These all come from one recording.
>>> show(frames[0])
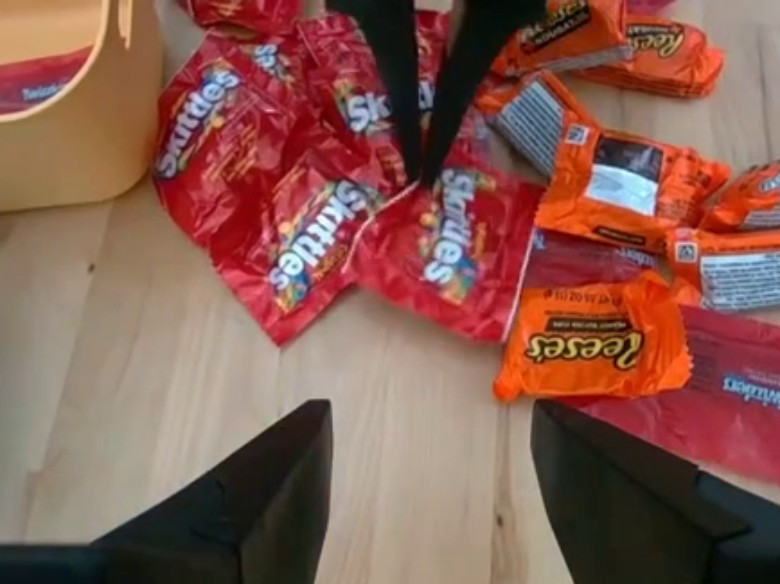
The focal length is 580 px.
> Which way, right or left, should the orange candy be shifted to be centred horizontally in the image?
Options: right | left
left
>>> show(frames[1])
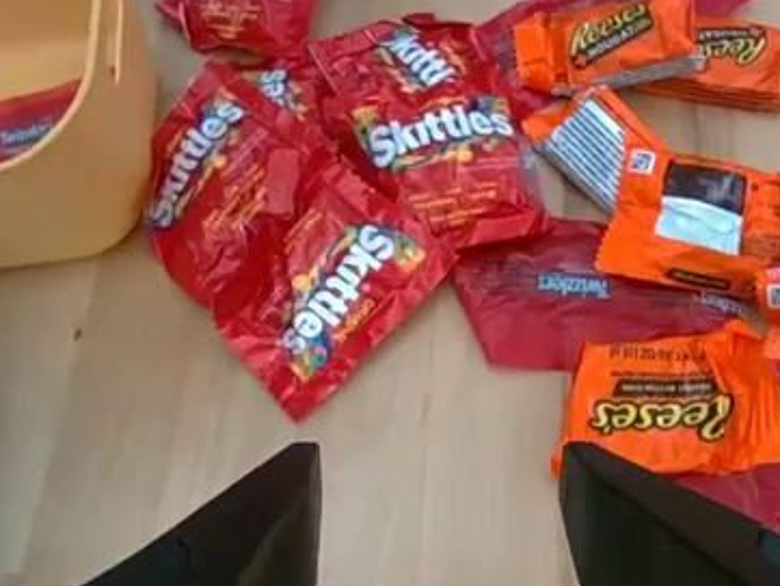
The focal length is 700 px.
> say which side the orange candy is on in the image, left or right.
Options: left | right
right
